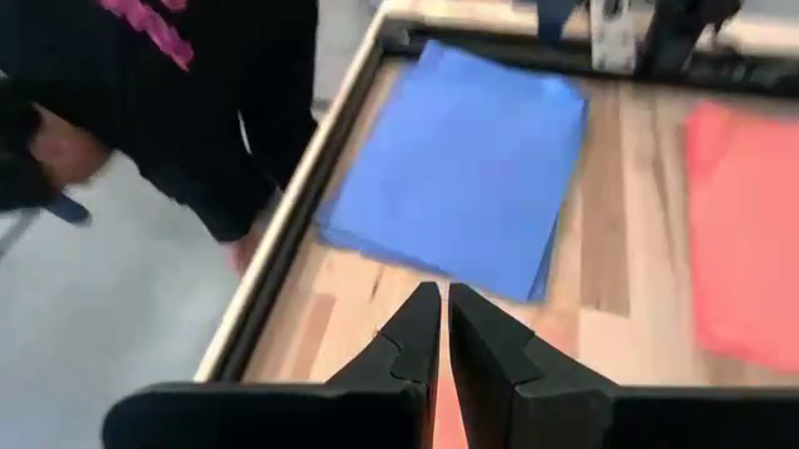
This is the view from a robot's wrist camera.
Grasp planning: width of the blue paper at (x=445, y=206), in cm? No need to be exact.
~23 centimetres
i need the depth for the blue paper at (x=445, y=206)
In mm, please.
~435 millimetres
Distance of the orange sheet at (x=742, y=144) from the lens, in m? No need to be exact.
~0.46 metres
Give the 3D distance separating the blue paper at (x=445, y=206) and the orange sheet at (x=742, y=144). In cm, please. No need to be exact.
~35 centimetres
